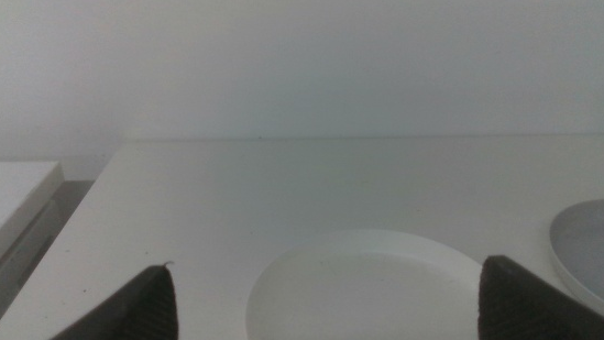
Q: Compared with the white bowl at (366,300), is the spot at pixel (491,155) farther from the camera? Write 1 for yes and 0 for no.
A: 1
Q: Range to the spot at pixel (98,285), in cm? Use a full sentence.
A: Along the camera's viewing axis, the spot at pixel (98,285) is 39.8 centimeters out.
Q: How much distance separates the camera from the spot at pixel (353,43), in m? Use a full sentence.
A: From where the picture was taken, the spot at pixel (353,43) is about 0.594 meters away.
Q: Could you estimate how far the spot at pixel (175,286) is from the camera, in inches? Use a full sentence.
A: In camera coordinates, the spot at pixel (175,286) has a depth of 15.6 inches.
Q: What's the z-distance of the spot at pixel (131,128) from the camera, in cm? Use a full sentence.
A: The depth of the spot at pixel (131,128) is 63.9 centimeters.
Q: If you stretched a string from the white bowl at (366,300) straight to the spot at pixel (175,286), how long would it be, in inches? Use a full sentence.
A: The spot at pixel (175,286) lies at a distance from the white bowl at (366,300) of about 5.9 inches.
